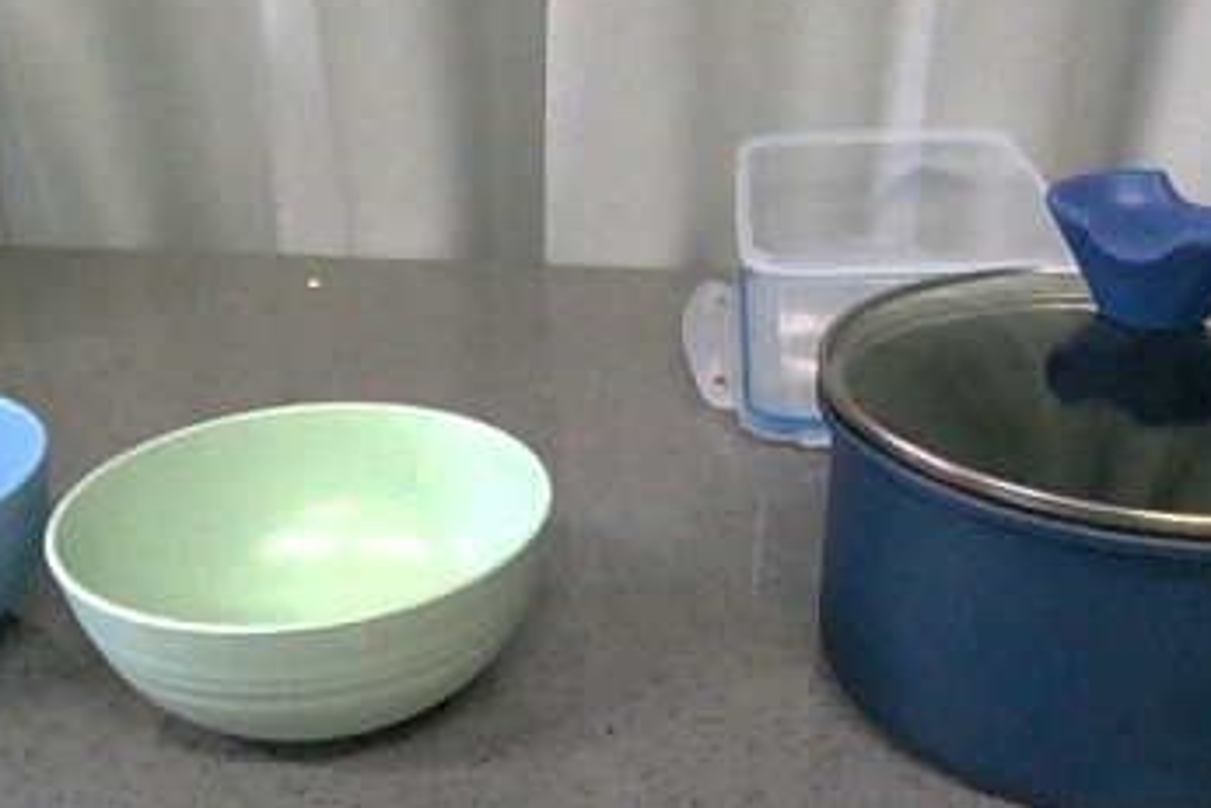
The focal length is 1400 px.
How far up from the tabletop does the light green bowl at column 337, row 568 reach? about 0.056 meters
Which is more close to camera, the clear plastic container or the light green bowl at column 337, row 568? the light green bowl
